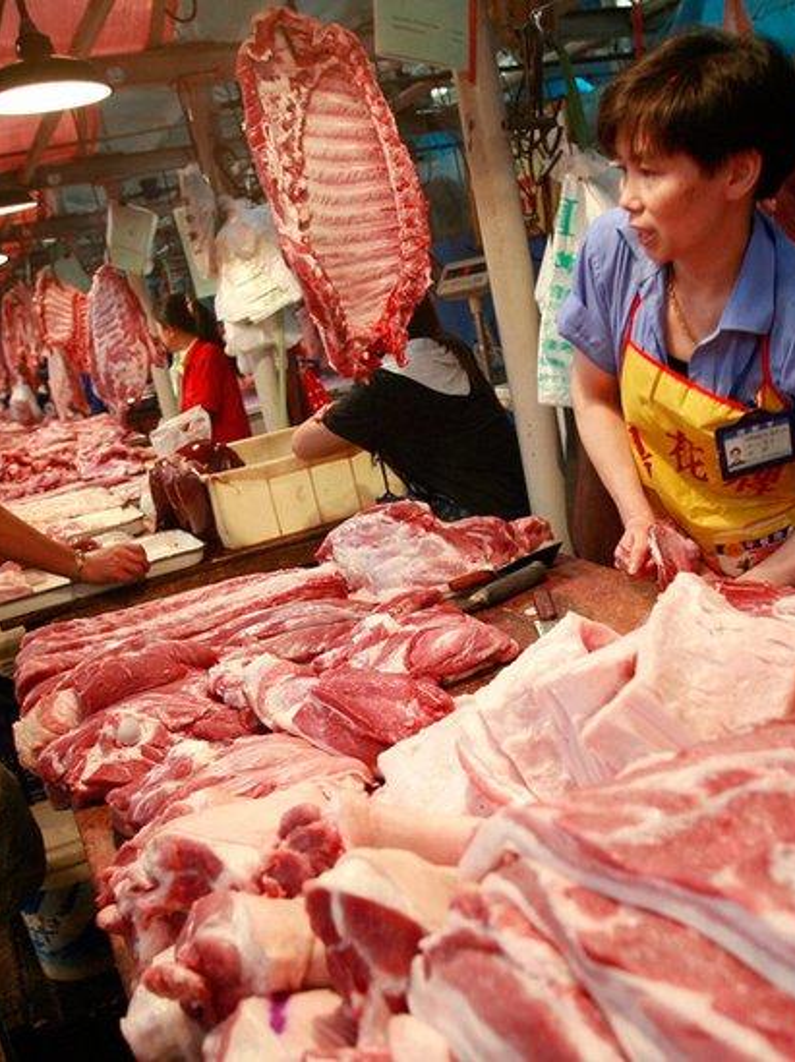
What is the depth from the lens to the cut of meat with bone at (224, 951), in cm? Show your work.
Opposite edges: (143, 984), (311, 926)
Actual span parallel to the image plane ≈ 25.0 cm
Apparent span = √((311 - 143)² + (984 - 926)²) = 178 px
Focal length ≈ 1030 px
Distance = focal length · actual span / apparent span = 1030 · 25.0 / 178 = 144.7 cm
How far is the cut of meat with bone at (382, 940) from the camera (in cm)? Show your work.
Opposite edges: (388, 849), (389, 1011)
Actual span parallel to the image plane ≈ 20.6 cm
Apparent span = √((389 - 388)² + (1011 - 849)²) = 162 px
Distance = focal length · actual span / apparent span = 1030 · 20.6 / 162 = 131.0 cm
